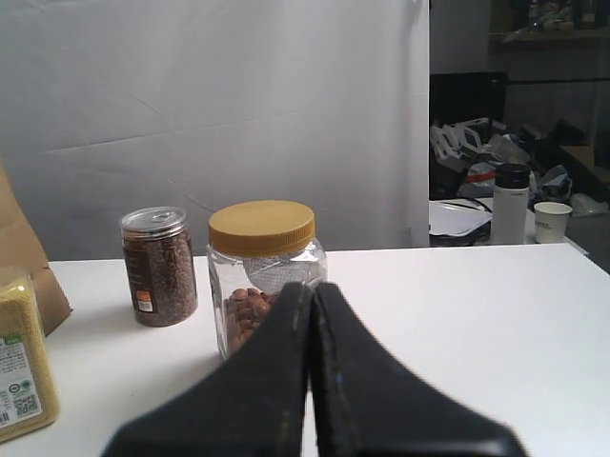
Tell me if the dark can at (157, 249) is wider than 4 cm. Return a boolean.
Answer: true
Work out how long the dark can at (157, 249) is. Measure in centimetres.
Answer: 13.8
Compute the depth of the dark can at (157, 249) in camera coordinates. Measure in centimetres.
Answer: 51.2
